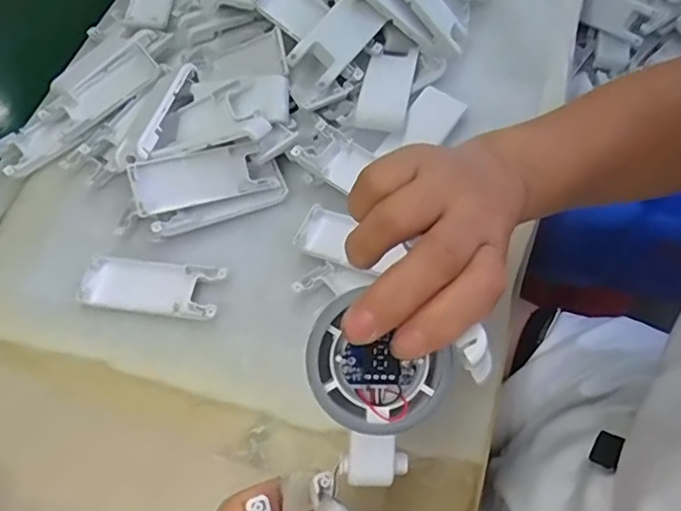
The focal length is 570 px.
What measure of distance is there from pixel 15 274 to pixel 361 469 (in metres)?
0.332

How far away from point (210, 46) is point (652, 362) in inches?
17.98

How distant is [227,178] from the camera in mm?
436

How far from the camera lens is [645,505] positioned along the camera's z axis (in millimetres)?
267

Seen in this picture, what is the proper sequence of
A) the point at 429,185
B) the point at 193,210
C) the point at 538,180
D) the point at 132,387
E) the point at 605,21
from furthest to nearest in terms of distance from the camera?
the point at 605,21 → the point at 193,210 → the point at 132,387 → the point at 538,180 → the point at 429,185

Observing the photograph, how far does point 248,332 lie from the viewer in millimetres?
393

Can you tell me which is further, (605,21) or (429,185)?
(605,21)

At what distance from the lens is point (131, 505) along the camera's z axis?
354 millimetres

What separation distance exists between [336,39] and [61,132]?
24.4cm

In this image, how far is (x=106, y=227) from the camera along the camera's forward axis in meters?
0.445

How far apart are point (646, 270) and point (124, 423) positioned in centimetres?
54.4

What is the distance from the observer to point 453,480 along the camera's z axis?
345 millimetres

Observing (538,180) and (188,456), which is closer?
(538,180)

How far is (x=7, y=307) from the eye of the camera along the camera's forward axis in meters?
0.426

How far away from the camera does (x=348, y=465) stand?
244 millimetres

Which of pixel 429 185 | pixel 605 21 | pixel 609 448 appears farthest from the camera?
pixel 605 21

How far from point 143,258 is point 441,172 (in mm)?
260

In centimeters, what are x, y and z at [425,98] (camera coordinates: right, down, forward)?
(7.0, -13.0, 47.3)

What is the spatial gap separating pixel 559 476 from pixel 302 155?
0.290 m

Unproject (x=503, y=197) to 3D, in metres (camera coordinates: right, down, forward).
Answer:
(0.079, -0.028, 0.278)

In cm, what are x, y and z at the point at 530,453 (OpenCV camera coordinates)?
(13.5, 14.1, 40.6)

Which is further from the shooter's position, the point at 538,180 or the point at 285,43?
the point at 285,43

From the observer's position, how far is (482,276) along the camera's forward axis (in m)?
0.220
